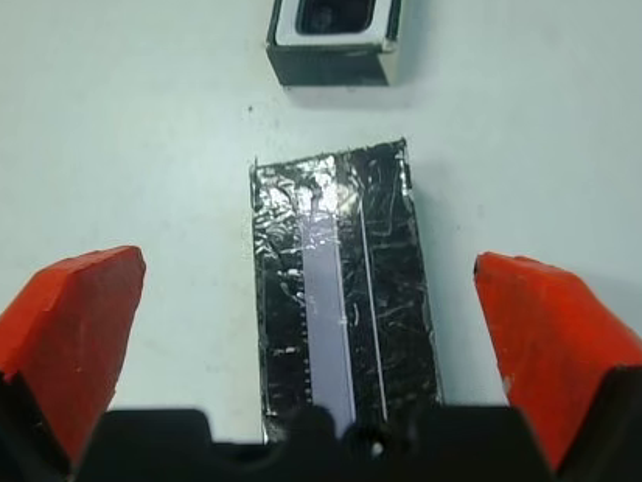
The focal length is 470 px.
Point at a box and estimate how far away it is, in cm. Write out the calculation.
Location: (345, 336)
Edges: (257, 304), (424, 282)
Size in the image = √((424 − 257)² + (304 − 282)²) = 168 px
Physical size ≈ 5.2 cm
Distance from the camera = focal length × physical size / size in the image = 470 × 5.2 / 168 = 14.5 cm
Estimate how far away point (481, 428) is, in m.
0.055
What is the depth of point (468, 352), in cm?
16.0
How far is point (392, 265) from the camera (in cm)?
14.4
